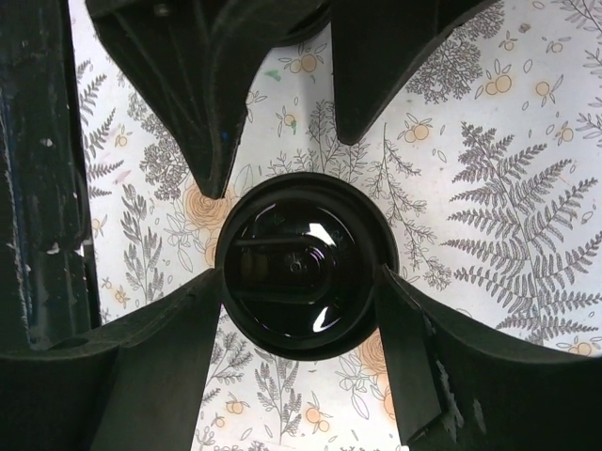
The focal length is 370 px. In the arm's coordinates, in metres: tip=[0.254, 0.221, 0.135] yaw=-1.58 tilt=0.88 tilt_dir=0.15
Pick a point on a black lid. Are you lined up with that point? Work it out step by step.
Black lid: at (304, 243)
Spot straight below the gripper: (301, 274)
Offset right in the picture ≈ 0.001 m
Offset up in the picture ≈ 0.013 m
Picture right, in the arm's axes = (cos(yaw), sin(yaw)) = (cos(-1.58), sin(-1.58)) = (-0.009, -1.000)
Picture up, in the arm's axes = (-sin(yaw), cos(yaw)) = (1.000, -0.009)
Move = offset right × picture right + offset up × picture up = 0.001 × (-0.009, -1.000) + 0.013 × (1.000, -0.009) = (0.013, -0.001) m
New position = tip + move = (0.254, 0.221) + (0.013, -0.001) = (0.267, 0.220) m
Length of the move = √(0.013² + (-0.001)²) = 0.013 m
Lined up (within 0.02 m)? 0.013 < 0.02, so yes
